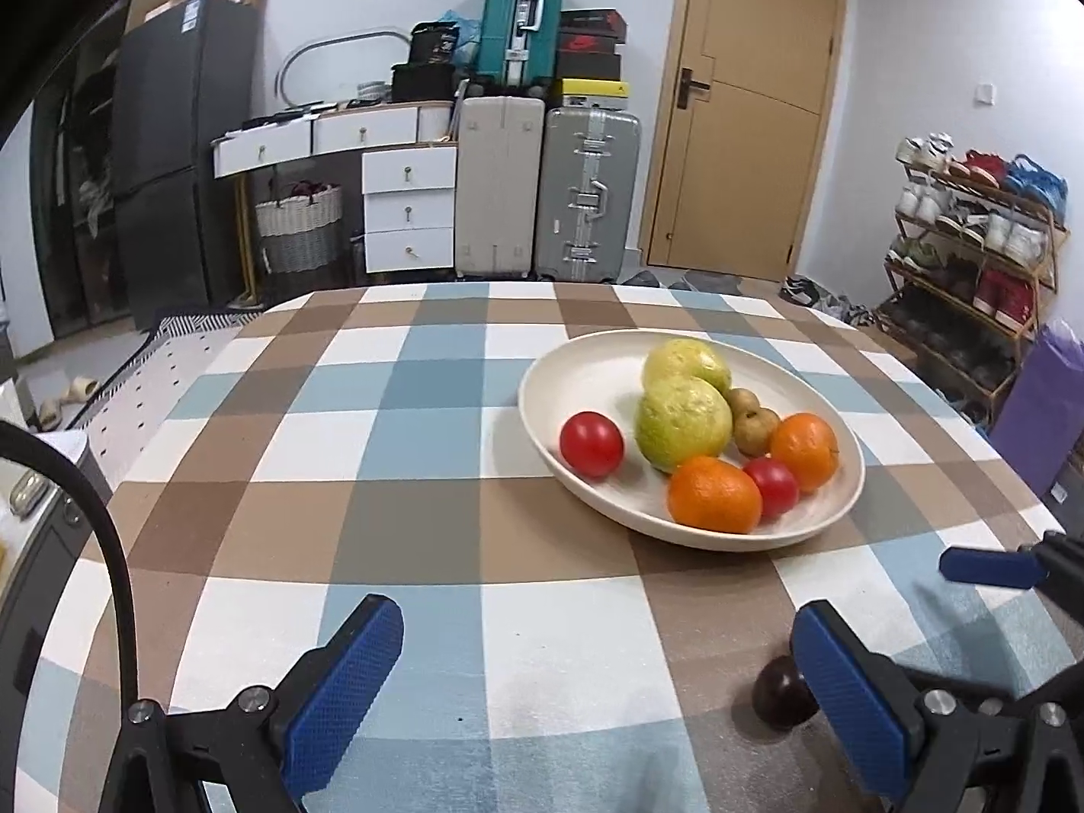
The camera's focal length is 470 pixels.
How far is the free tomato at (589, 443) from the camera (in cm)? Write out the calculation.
Actual span: about 3.7 cm
Endpoints: (570, 419), (613, 471)
Span in the image = sqrt((613 - 570)^2 + (471 - 419)^2) = 67 px
Depth = focal length * actual span / span in the image = 470 * 3.7 / 67 = 26.0 cm
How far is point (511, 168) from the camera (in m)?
1.59
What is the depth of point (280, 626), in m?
0.17
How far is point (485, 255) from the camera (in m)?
1.83
